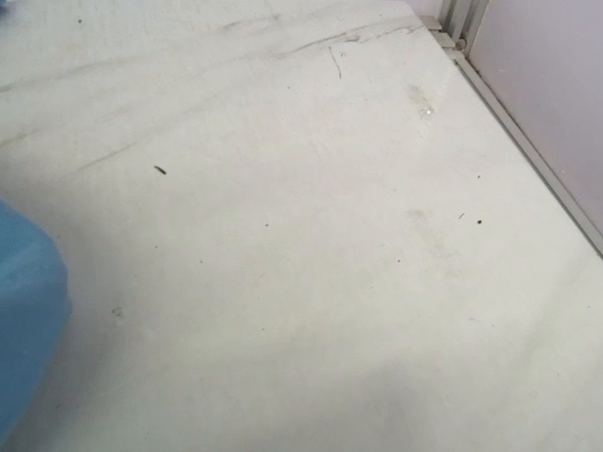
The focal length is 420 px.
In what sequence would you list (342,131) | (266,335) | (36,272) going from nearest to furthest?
(36,272)
(266,335)
(342,131)

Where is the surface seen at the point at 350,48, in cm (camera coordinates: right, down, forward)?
(4.2, -12.7, 34.1)

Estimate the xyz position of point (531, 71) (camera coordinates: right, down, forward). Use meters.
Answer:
(0.209, -0.131, 0.363)

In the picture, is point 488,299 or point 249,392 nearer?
point 249,392

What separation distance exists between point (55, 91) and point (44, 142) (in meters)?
0.040

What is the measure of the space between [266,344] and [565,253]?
18.3 cm

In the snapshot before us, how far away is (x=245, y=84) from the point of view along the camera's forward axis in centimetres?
29.6

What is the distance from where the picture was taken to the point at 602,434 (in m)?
0.163

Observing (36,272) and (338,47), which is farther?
(338,47)

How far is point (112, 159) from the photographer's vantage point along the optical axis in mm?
242

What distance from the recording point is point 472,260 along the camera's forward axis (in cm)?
22.1

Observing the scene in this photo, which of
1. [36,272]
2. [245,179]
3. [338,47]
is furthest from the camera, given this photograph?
[338,47]

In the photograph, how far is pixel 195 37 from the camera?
1.056ft

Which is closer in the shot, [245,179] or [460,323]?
[460,323]

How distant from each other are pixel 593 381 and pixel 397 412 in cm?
10.5

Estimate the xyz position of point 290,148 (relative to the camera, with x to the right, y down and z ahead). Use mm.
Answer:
(-4, -42, 262)

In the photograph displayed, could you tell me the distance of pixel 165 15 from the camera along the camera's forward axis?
33.5cm

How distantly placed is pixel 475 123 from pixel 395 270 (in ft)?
0.493

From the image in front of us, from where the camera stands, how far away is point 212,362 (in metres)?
0.176

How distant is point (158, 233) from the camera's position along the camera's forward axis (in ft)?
0.706

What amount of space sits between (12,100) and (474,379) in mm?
271

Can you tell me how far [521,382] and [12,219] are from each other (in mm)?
214

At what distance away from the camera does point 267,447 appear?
156mm
